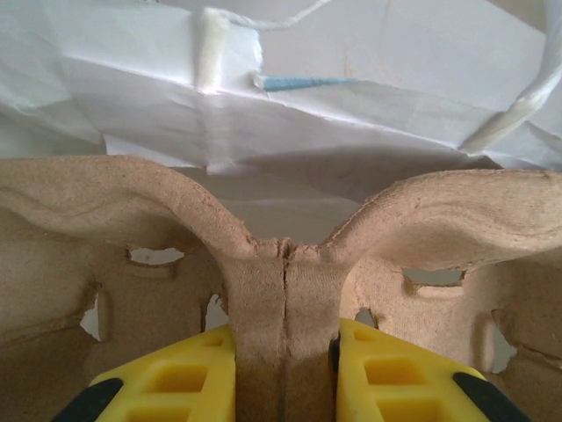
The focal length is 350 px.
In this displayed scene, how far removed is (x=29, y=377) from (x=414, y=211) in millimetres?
123

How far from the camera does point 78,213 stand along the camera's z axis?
0.286 ft

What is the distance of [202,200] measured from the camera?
0.075 m

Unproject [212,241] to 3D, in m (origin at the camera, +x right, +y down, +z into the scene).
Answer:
(-0.015, 0.007, 0.075)

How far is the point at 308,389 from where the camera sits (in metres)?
0.072

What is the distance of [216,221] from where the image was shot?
7.4 centimetres

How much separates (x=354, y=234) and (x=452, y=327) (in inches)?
2.35

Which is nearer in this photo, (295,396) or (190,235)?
(295,396)

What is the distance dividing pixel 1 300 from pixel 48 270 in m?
0.014

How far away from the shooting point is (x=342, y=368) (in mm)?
67

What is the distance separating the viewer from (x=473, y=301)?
0.110 m

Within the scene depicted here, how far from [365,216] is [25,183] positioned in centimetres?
8.0

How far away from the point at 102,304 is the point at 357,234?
0.088 metres

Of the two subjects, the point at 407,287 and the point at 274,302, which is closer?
the point at 274,302

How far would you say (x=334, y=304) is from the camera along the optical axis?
7.5 cm

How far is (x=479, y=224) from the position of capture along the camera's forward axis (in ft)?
0.263

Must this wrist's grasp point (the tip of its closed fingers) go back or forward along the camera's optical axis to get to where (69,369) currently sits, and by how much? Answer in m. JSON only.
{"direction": "forward", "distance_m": 0.018}

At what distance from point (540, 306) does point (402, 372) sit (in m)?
0.069

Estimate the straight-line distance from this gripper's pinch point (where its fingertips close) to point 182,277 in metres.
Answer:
0.037

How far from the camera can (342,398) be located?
64mm

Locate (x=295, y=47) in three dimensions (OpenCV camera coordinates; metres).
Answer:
(0.016, -0.181, 0.384)

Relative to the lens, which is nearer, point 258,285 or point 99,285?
point 258,285

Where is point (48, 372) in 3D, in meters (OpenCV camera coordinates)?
(-0.074, 0.051, 0.109)

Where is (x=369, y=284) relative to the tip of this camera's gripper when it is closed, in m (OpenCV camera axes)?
(0.024, -0.013, 0.008)

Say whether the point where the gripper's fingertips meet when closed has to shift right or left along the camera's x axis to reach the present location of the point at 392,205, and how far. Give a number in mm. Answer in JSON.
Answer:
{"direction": "right", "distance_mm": 23}
